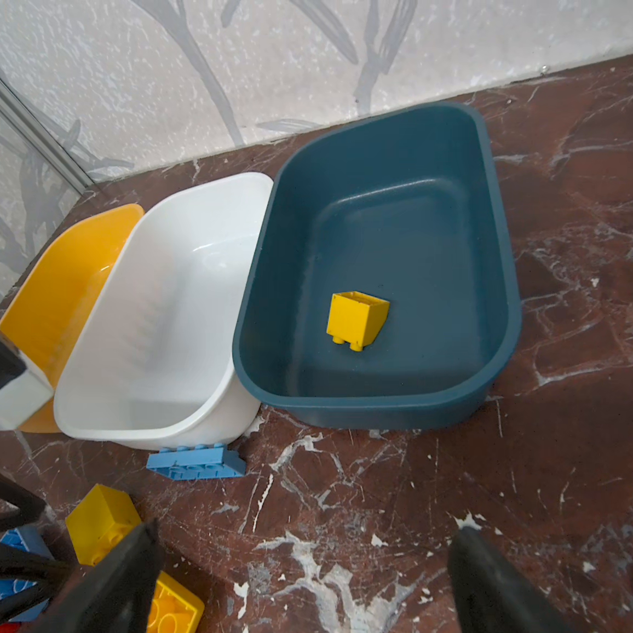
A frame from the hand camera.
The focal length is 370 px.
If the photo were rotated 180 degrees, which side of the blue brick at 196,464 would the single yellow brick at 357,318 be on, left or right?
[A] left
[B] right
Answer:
A
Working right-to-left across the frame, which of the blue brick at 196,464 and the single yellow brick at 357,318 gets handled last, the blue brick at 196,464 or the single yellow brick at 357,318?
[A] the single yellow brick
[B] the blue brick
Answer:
B
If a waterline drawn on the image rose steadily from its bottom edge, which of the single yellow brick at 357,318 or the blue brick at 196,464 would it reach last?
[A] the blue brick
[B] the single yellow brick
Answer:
B
